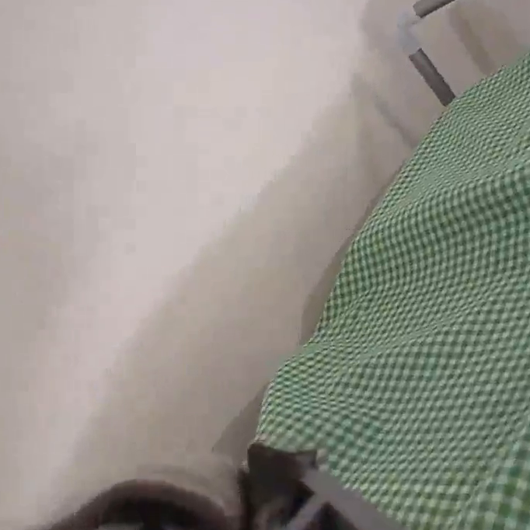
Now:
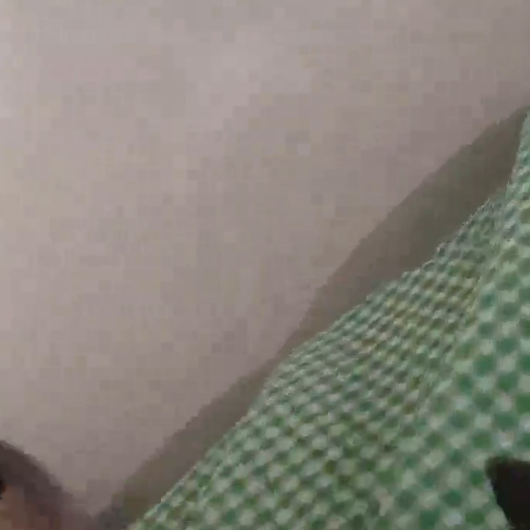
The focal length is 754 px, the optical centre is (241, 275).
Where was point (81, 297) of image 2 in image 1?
out of view
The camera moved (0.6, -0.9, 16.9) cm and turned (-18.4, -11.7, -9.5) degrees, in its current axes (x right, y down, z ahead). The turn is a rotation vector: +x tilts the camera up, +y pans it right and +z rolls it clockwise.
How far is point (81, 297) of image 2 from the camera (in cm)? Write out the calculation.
In image 1: out of view, so can't triangulate
Estimated depth ≈ 26.6 cm
